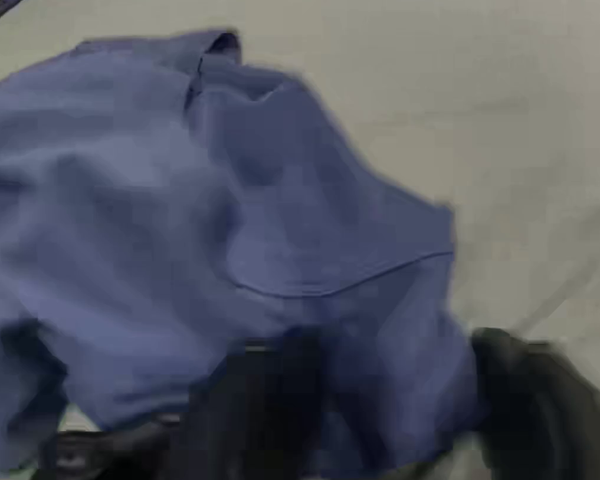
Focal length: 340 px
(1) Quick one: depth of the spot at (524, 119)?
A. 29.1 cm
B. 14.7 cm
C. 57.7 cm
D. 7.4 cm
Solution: B
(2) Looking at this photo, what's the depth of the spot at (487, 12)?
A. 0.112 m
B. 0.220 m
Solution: B
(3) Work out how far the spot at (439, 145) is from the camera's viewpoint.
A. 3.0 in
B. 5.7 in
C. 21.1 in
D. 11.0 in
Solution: B
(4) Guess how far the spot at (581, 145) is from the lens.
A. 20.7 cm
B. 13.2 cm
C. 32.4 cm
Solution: B
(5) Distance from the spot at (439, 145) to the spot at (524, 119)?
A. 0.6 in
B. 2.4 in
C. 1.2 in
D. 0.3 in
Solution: B
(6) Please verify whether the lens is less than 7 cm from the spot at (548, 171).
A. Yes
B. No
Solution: B
